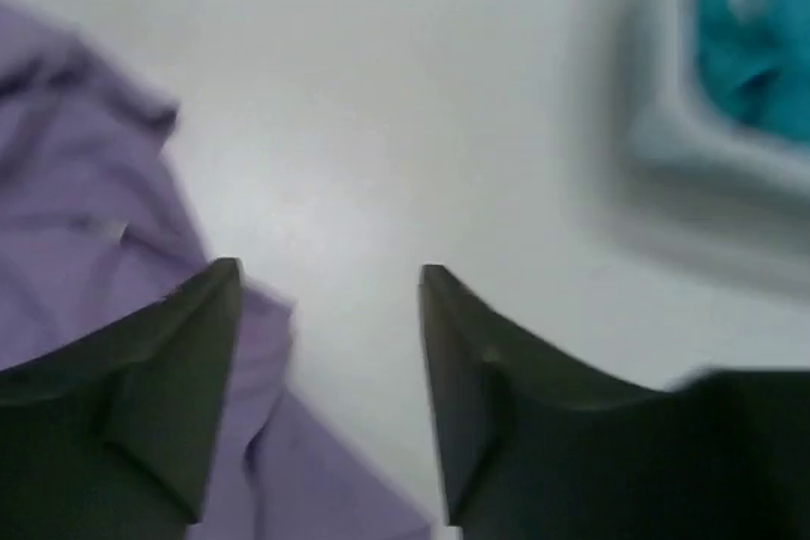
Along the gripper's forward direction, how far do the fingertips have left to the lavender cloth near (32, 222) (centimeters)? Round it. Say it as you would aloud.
Eleven centimetres.
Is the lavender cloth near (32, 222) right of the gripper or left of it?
Left.
